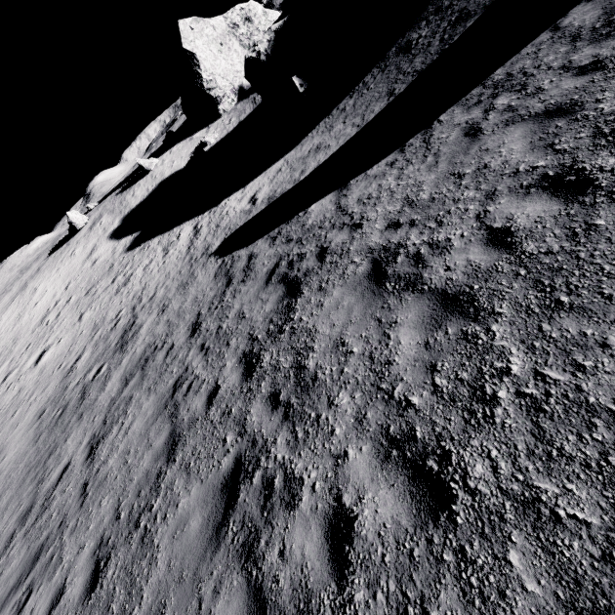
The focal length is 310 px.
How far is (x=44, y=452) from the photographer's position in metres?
10.3

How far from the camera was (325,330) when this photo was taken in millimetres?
5518

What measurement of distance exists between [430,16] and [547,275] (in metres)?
17.8

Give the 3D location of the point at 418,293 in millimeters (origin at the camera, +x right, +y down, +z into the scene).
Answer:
(1638, -212, 4626)

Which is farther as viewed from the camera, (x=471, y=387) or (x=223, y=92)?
(x=223, y=92)

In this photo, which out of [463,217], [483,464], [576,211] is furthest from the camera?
[463,217]

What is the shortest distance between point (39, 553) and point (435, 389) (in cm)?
898

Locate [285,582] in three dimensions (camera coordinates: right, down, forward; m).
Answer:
(-0.22, 2.76, 3.15)

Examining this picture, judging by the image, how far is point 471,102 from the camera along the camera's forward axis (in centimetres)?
773

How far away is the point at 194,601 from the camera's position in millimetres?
3645

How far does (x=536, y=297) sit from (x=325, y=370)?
2846 millimetres

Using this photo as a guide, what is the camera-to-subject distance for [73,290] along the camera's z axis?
23265 millimetres

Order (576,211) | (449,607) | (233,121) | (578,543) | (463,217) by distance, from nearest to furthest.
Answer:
(578,543) → (449,607) → (576,211) → (463,217) → (233,121)

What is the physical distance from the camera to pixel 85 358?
14.4 meters

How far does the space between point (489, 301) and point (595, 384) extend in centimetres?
139

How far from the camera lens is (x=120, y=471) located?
6816 millimetres

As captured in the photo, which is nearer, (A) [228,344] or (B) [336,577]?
(B) [336,577]

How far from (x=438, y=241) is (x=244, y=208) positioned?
1305 cm

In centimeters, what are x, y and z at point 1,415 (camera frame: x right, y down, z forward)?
(-1519, 535, 1547)

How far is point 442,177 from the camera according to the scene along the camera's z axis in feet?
20.9

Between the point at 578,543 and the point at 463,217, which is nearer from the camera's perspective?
the point at 578,543

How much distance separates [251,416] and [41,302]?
28.3 meters

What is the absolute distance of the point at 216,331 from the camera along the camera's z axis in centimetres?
866
